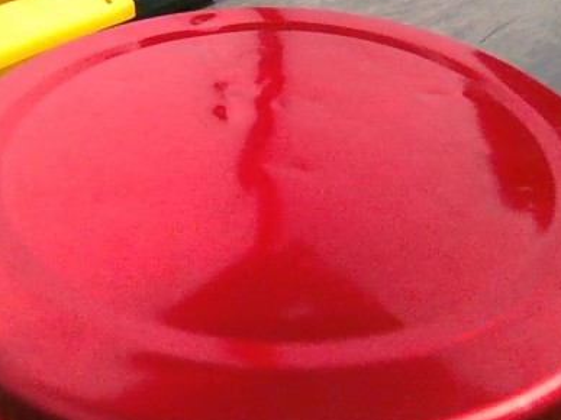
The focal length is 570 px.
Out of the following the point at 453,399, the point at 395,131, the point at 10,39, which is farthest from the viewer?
the point at 10,39

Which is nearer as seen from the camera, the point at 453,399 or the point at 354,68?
the point at 453,399

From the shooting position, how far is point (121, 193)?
53 mm

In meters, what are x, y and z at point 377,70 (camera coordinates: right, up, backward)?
(0.012, 0.017, -0.070)

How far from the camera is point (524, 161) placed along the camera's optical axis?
58 mm

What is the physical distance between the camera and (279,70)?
0.227ft

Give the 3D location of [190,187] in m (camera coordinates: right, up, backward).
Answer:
(-0.009, 0.002, -0.054)

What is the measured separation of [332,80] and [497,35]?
1.087ft

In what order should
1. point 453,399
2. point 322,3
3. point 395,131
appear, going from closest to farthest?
point 453,399 → point 395,131 → point 322,3

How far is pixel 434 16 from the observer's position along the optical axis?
373 millimetres

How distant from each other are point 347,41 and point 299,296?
42mm

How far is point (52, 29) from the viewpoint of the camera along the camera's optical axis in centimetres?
29.4

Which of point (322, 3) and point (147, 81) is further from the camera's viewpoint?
point (322, 3)

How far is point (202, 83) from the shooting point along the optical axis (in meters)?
0.066

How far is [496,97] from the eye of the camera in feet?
0.212

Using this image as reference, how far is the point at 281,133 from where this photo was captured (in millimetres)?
61

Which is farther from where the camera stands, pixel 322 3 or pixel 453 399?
pixel 322 3

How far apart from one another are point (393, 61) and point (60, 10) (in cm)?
28.0

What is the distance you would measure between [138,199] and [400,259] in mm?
24

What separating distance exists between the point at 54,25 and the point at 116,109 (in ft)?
0.885

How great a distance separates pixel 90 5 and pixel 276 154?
0.297 metres

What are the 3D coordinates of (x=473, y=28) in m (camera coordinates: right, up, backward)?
(0.125, 0.118, -0.365)

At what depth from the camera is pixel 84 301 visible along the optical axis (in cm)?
4.3
